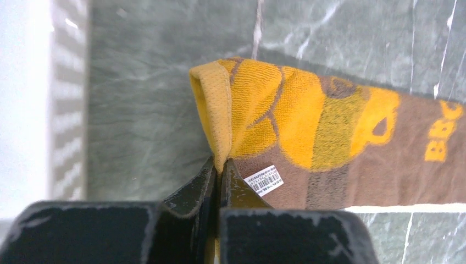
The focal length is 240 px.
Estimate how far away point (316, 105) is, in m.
0.197
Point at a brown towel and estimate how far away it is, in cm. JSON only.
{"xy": [361, 144], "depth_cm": 22.2}
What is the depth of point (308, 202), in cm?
20.9
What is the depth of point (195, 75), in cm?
12.9
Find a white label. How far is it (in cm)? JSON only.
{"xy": [264, 181], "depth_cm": 18.8}
